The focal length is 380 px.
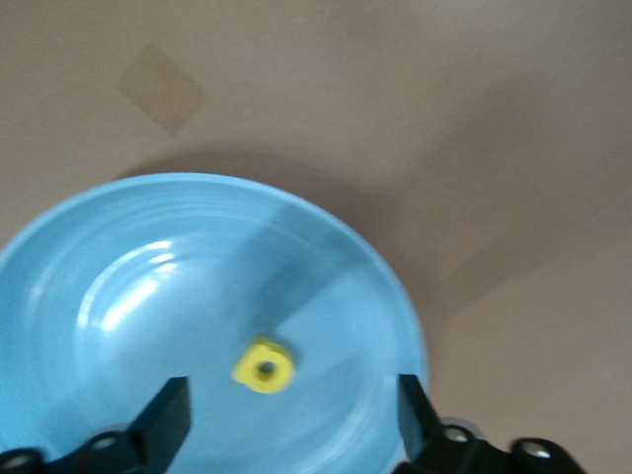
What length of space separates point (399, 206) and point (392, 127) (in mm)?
35

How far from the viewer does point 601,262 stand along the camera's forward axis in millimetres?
186

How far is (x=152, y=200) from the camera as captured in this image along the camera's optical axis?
0.154m

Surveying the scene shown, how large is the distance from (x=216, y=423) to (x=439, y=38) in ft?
0.684

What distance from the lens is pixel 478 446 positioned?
10.3cm

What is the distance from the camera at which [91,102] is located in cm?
15.5

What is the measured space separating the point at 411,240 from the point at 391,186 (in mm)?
28

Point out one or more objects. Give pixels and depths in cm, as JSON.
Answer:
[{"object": "round medium-blue plate", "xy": [100, 257], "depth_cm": 16.7}]

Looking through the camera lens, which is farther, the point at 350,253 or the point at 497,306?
the point at 497,306

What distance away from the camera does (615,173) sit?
173 millimetres

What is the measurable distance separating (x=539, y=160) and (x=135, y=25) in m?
0.179

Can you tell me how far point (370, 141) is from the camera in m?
0.165

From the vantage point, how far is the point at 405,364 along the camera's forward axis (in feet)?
0.578

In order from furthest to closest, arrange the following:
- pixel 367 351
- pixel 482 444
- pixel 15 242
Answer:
pixel 367 351, pixel 15 242, pixel 482 444

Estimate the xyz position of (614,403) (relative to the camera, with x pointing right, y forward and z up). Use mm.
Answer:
(163, 210, -90)

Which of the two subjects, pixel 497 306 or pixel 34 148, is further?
pixel 497 306

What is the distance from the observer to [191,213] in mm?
162

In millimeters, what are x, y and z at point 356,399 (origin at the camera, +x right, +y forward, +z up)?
(19, 193, -80)
